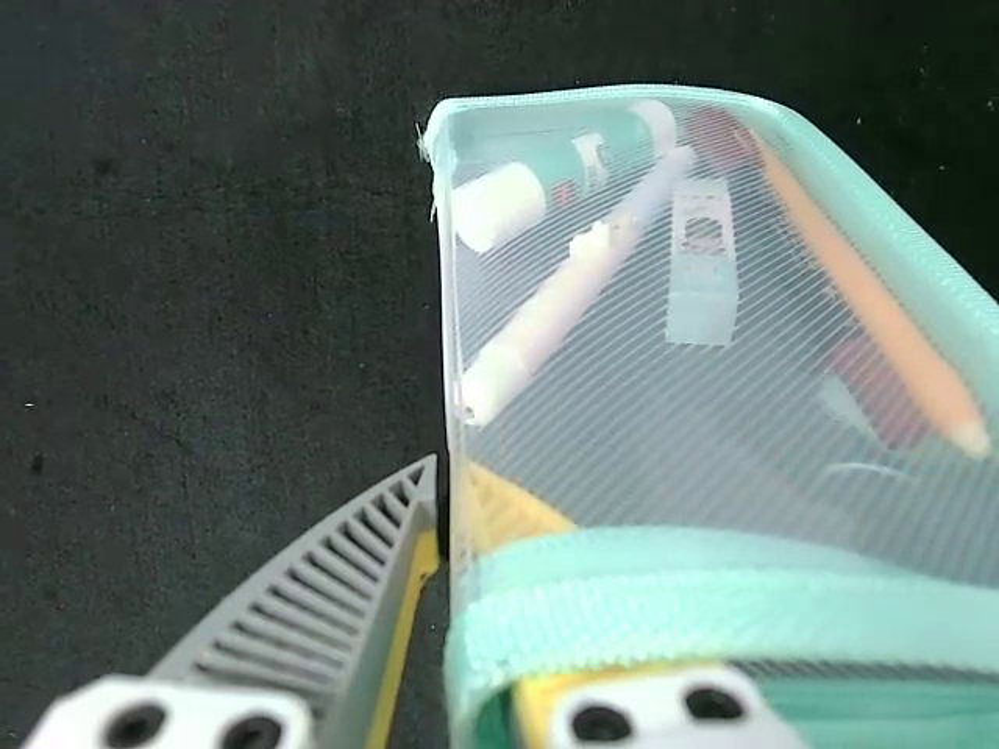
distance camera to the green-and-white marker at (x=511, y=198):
23.6 cm
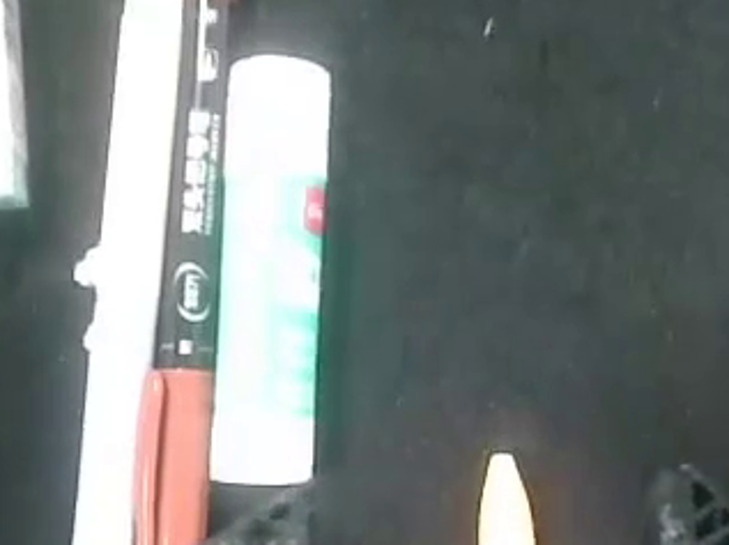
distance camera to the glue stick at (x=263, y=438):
19.4 cm
